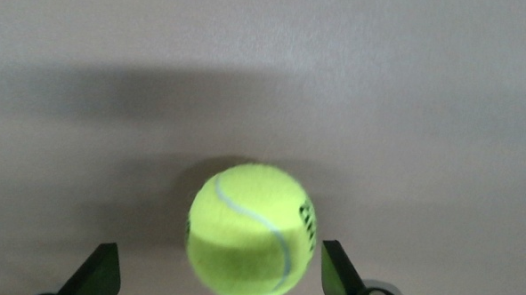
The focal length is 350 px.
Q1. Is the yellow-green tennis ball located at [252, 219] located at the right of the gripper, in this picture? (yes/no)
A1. Yes

